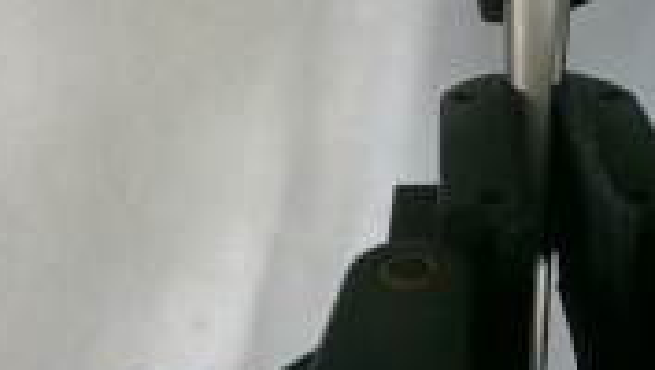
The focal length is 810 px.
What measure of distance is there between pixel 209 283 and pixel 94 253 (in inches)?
0.83

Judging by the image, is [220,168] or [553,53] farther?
[220,168]

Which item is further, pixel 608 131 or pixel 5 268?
pixel 5 268

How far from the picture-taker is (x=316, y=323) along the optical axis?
0.16 meters

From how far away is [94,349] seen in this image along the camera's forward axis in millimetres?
161

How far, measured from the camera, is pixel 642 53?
15.6 cm

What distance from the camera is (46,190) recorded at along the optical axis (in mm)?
154

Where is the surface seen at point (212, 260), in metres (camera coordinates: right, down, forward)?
(-0.021, 0.014, 0.159)

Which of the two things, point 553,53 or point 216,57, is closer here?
point 553,53

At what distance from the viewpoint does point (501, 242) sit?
0.228ft

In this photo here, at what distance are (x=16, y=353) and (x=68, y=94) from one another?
4.8cm

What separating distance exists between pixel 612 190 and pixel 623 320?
0.01 m

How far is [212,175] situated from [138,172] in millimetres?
13

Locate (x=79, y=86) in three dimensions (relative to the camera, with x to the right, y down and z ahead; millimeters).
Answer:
(-43, -18, 151)

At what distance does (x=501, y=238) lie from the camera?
6.9 cm

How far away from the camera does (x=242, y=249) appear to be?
6.26 inches

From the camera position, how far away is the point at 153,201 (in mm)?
156
